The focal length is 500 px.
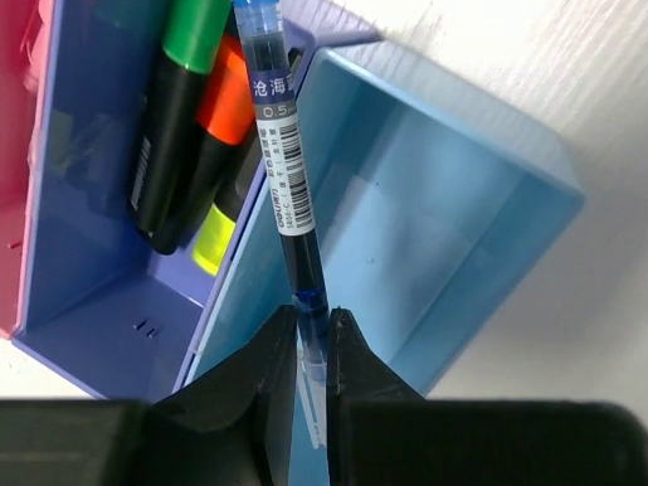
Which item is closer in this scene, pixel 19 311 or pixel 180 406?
pixel 180 406

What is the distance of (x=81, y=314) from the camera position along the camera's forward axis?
22.8 centimetres

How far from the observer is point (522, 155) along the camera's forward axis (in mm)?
117

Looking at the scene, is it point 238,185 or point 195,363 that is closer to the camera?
point 195,363

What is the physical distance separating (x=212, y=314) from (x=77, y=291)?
95 mm

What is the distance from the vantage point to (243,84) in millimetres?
187

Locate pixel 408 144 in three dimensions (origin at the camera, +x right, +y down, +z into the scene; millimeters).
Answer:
(33, -38, 192)

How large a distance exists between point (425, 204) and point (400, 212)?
1.1 centimetres

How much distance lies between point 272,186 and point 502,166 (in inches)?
4.07

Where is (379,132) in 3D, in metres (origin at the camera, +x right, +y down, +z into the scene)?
(0.022, -0.043, 0.194)

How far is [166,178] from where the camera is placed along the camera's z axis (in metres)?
0.203

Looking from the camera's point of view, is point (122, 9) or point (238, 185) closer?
point (122, 9)

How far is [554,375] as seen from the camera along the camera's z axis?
21.1cm

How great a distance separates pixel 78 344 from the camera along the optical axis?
21.5cm

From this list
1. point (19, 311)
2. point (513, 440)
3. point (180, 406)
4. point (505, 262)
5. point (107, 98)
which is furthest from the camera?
point (19, 311)

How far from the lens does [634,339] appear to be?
0.634 ft

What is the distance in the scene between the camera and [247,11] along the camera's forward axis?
102 mm

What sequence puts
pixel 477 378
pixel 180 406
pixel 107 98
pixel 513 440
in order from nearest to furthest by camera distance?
pixel 513 440 < pixel 180 406 < pixel 107 98 < pixel 477 378

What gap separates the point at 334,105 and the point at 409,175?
51mm

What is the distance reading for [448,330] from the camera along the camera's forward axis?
164 millimetres

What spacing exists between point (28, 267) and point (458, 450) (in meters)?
0.202

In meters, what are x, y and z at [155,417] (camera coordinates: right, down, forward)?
(-0.014, 0.014, 0.039)

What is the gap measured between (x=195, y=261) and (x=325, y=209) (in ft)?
0.256
